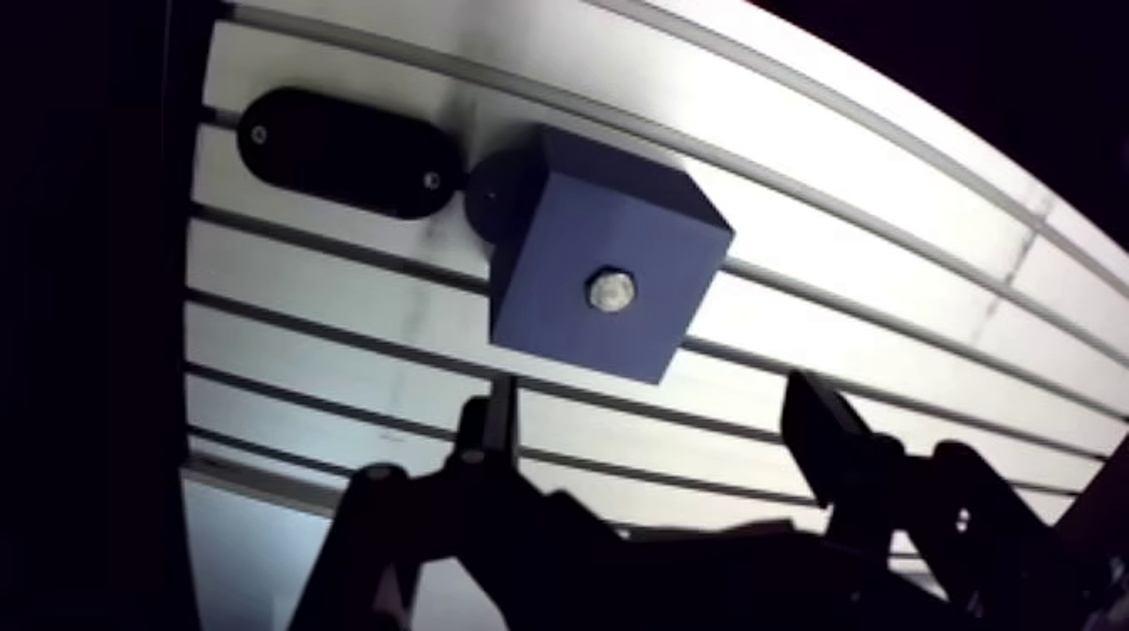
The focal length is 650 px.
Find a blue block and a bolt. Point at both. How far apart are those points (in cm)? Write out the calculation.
Blue block: at (572, 208), depth ≈ 22.5 cm
Bolt: at (610, 291), depth ≈ 24.1 cm
Difference across the image ≈ 3.2 cm
Depth difference = 24.1 - 22.5 = 1.6 cm
Straight-line distance = √(difference across the image² + depth difference²) = √(3.2² + 1.6²) = 3.6 cm
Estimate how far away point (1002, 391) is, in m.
0.386
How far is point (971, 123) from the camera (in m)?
0.280
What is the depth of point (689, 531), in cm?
42.9
